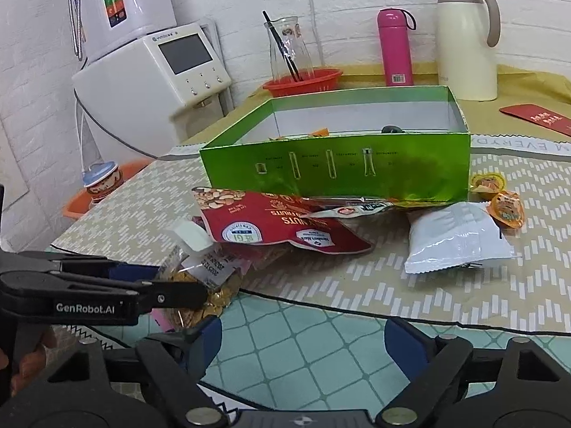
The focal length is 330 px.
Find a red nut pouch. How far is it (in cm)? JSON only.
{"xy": [277, 229], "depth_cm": 23.9}
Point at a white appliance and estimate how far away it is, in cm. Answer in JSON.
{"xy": [169, 68], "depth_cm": 68.7}
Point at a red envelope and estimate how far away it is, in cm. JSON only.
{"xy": [559, 126], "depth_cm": 41.1}
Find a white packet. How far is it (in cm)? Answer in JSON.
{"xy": [456, 238], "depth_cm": 20.6}
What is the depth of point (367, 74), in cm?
73.0
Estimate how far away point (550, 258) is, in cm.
20.8
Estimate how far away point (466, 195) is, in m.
0.29
